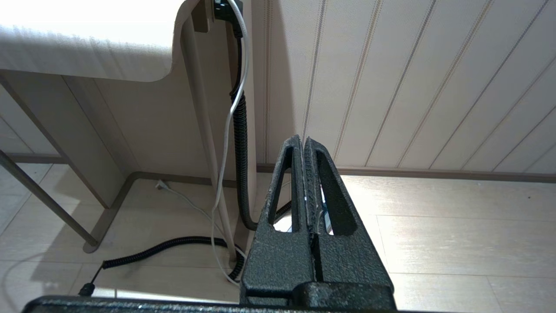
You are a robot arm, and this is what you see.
shallower of pixel 135,251 and pixel 421,16	Pixel 421,16
shallower of pixel 180,120 and pixel 54,72	Pixel 54,72
shallower of pixel 444,235 and pixel 38,268	Pixel 38,268
Euclidean pixel 180,120–pixel 361,61	53.6 cm
pixel 361,61 depth	74.7 cm
Distance (pixel 54,72, pixel 38,268)	79.9 cm
